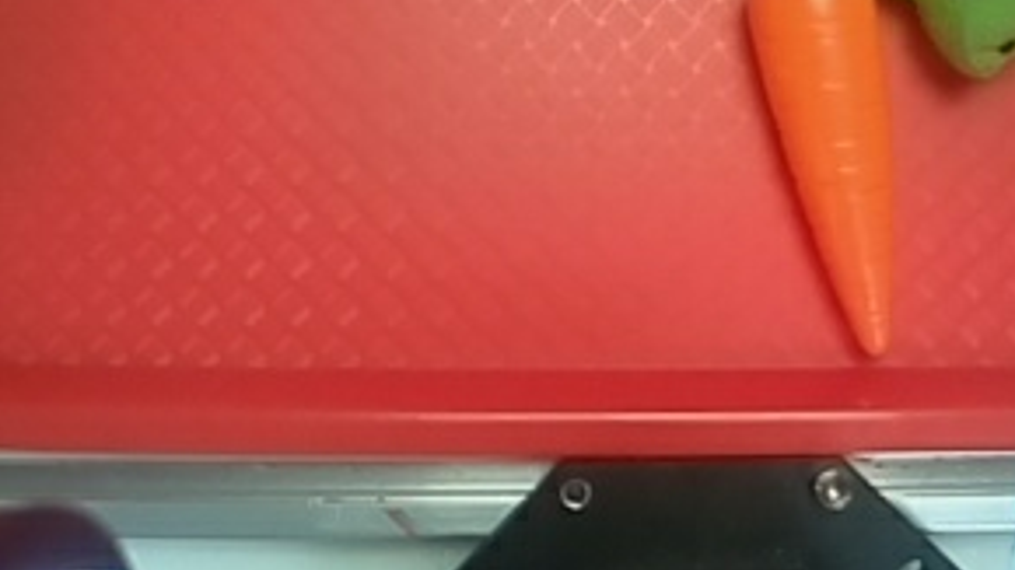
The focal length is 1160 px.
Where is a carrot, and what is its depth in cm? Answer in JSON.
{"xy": [813, 8], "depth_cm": 26.2}
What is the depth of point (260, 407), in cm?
26.7
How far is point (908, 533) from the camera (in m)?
0.265
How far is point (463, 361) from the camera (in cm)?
27.8
